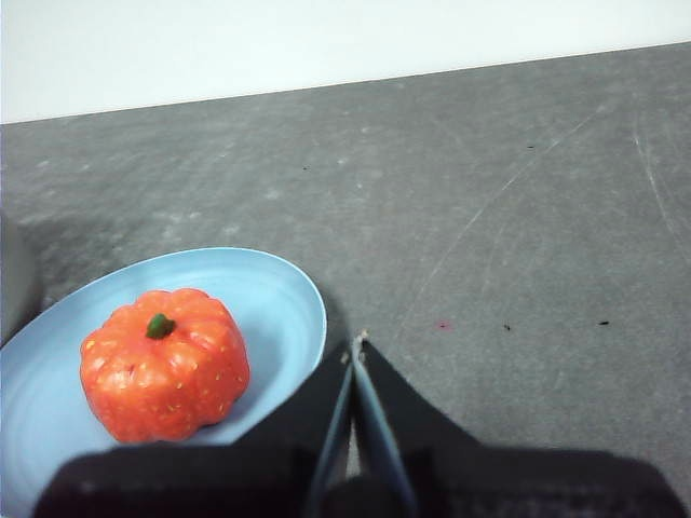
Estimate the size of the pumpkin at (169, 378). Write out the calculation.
Real size ≈ 7.6 cm
Endpoints: (131, 303), (196, 430)
Size in pixels = sqrt((196 - 131)^2 + (430 - 303)^2) = 143 px
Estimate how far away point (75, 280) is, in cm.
39.7
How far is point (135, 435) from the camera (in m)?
0.229
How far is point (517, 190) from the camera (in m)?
0.407
